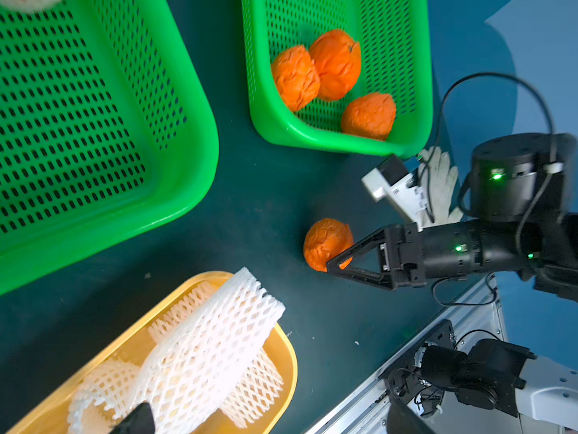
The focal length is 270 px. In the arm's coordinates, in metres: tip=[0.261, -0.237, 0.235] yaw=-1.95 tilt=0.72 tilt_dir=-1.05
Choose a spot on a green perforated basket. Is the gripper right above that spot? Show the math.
Green perforated basket: at (56, 147)
Going straight down, the gripper lands at: (189, 330)
Error right in the image: about -0.104 m
Error up in the image: about 0.147 m
Image right, in the arm's axes = (cos(yaw), sin(yaw)) = (cos(-1.95), sin(-1.95)) = (-0.370, -0.929)
Image up, in the arm's axes = (-sin(yaw), cos(yaw)) = (0.929, -0.370)
Move = error right * image right + error up * image up = -0.104 * (-0.370, -0.929) + 0.147 * (0.929, -0.370) = (0.175, 0.042) m
Goal = tip + move = (0.261, -0.237) + (0.175, 0.042) = (0.436, -0.195) m
Length of the move = sqrt(0.175^2 + 0.042^2) = 0.180 m
Lined up (within 0.02 m)? 0.180 >= 0.02, so no
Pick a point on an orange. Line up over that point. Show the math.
Orange: at (329, 236)
Going straight down, the gripper lands at: (189, 330)
Error right in the image: about 0.179 m
Error up in the image: about 0.084 m
Image right, in the arm's axes = (cos(yaw), sin(yaw)) = (cos(-1.95), sin(-1.95)) = (-0.370, -0.929)
Image up, in the arm's axes = (-sin(yaw), cos(yaw)) = (0.929, -0.370)
Move = error right * image right + error up * image up = 0.179 * (-0.370, -0.929) + 0.084 * (0.929, -0.370) = (0.012, -0.197) m
Goal = tip + move = (0.261, -0.237) + (0.012, -0.197) = (0.273, -0.434) m
Length of the move = sqrt(0.012^2 + (-0.197)^2) = 0.197 m
Lined up before the move (within 0.02 m)? 0.197 >= 0.02, so no
